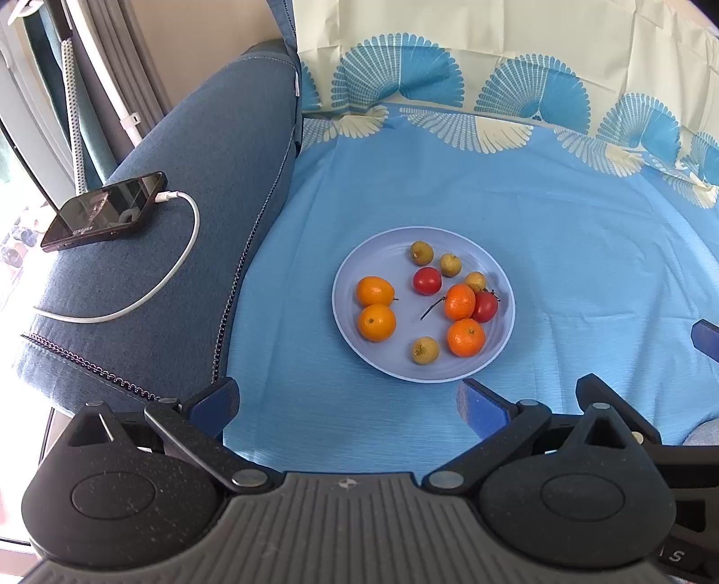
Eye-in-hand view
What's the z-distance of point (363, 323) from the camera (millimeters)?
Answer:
317 millimeters
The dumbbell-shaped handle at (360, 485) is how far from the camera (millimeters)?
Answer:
no dumbbell-shaped handle visible
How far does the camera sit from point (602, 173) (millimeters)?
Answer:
462 millimeters
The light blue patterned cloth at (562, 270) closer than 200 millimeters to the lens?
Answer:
nope
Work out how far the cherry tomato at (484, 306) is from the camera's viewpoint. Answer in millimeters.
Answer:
321 millimeters
